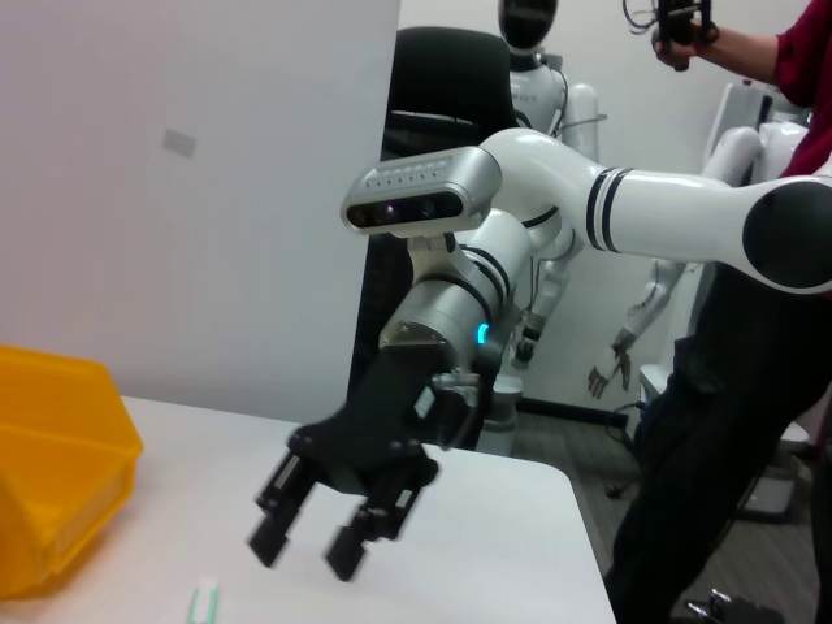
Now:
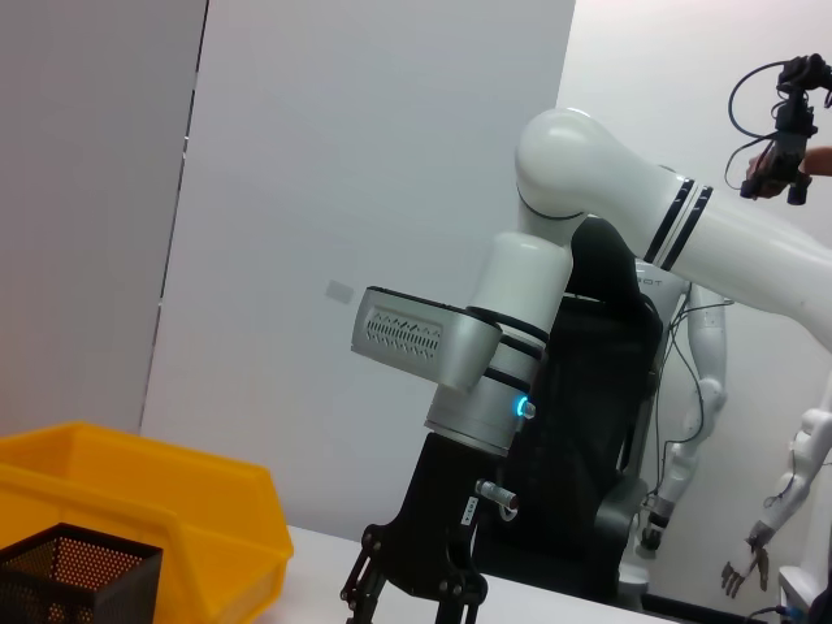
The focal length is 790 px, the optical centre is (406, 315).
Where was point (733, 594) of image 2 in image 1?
[599, 395]
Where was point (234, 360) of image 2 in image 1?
[64, 226]
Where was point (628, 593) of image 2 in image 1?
[504, 402]
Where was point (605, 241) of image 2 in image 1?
[479, 59]
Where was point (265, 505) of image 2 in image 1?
[105, 401]
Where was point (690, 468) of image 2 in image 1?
[561, 284]
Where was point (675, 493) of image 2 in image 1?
[547, 308]
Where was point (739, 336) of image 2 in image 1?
[610, 151]
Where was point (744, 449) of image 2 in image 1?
[611, 261]
